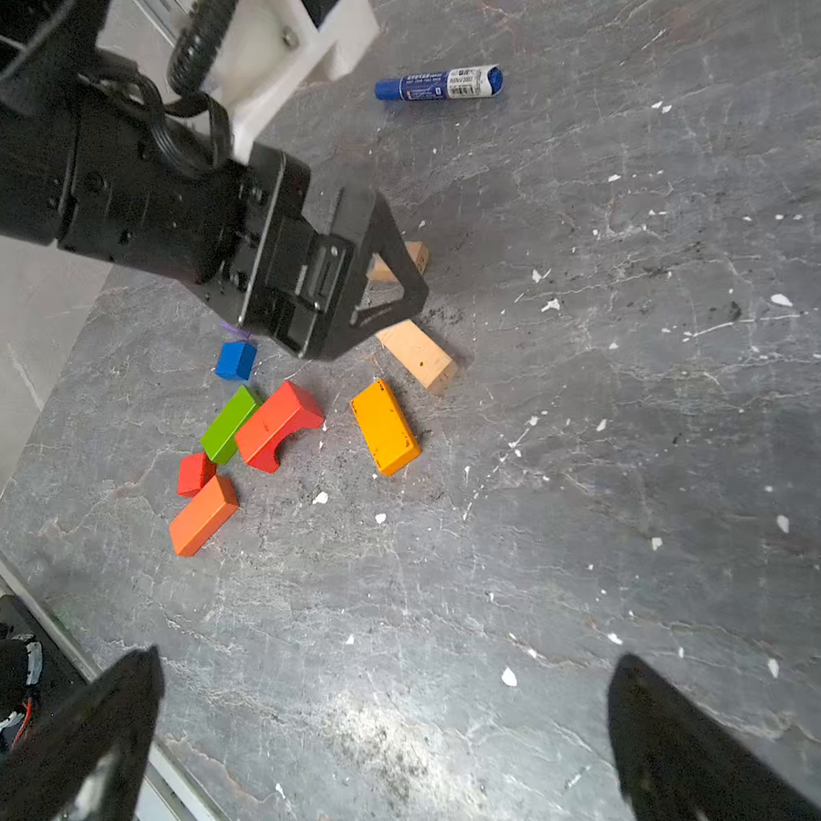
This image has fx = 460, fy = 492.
Operator: Taking the orange block @ (x=213, y=505) as the reference point, is the blue marker pen @ (x=463, y=83) to the right or to the left in the picture?
A) left
B) right
Robot: B)
Operator: Which lateral direction increases the gripper's distance from the green block @ (x=217, y=440)?
A) left
B) right
Robot: B)
Operator: If the blue marker pen @ (x=463, y=83) is your reference, is the orange block @ (x=213, y=505) up or down in this image?
A) down
B) up
Robot: A)
Operator: Direction in the image for moving the green block @ (x=217, y=440) to the blue marker pen @ (x=463, y=83)? Select up or down.
A) down
B) up
Robot: B)
